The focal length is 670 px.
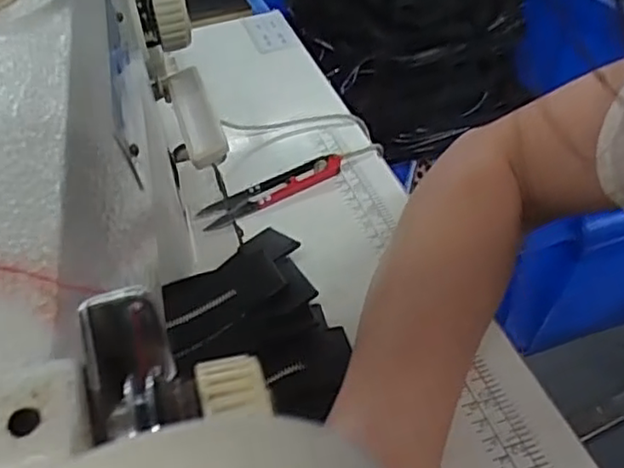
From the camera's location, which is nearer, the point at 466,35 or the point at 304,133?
the point at 304,133

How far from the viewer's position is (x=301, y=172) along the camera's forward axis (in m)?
0.461

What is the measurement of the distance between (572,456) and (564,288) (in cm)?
27.2

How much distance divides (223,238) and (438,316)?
0.554 feet

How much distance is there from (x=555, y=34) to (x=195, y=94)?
60.1 cm

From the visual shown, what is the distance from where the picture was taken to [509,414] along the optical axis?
320 millimetres

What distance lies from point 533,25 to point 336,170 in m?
0.514

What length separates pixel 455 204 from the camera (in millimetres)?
337

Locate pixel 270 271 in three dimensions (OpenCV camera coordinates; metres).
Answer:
(-0.023, 0.021, 0.362)

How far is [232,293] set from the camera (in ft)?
1.184

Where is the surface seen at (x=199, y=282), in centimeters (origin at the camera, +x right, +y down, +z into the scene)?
(-6.5, 2.8, 38.7)

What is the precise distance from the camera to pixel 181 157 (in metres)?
0.503

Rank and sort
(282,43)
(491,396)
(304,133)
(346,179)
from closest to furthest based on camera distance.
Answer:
1. (491,396)
2. (346,179)
3. (304,133)
4. (282,43)

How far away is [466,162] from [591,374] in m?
0.931

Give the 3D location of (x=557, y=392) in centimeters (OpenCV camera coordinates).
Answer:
(41.1, 26.6, 114.6)

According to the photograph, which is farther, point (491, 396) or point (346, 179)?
point (346, 179)

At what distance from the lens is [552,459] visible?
30.4cm

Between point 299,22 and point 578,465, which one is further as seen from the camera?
point 299,22

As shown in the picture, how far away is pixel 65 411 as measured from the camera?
3.10 inches

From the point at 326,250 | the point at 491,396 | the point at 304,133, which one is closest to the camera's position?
the point at 491,396

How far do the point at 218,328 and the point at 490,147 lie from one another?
171 mm

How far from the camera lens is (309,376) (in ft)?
1.088

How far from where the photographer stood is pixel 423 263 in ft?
1.062
